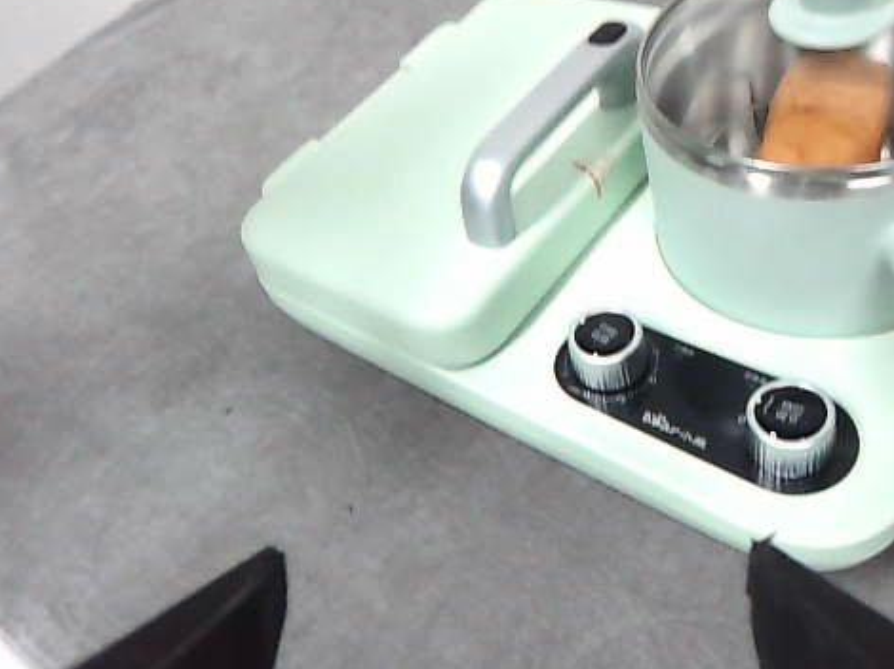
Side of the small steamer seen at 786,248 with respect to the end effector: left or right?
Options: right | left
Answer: right
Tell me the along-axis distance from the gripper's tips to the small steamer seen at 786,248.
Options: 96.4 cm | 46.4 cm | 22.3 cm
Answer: 22.3 cm
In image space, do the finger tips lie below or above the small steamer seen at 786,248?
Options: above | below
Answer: below
